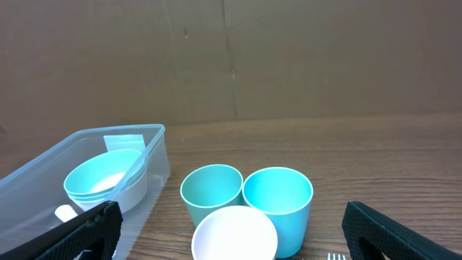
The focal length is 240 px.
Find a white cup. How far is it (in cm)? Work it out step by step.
Location: (234, 234)
Edge pixels: (194, 232), (276, 232)
Size in the image = 276 - 194 = 82 px
Actual size ≈ 7.4 cm
Distance = focal length × actual size / size in the image = 240 × 7.4 / 82 = 21.7 cm
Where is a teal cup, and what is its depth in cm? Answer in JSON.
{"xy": [278, 191], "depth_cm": 29.6}
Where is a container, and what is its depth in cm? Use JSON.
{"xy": [32, 192], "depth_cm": 34.7}
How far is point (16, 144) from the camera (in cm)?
69.0
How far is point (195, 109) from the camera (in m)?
0.643
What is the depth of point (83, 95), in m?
0.679
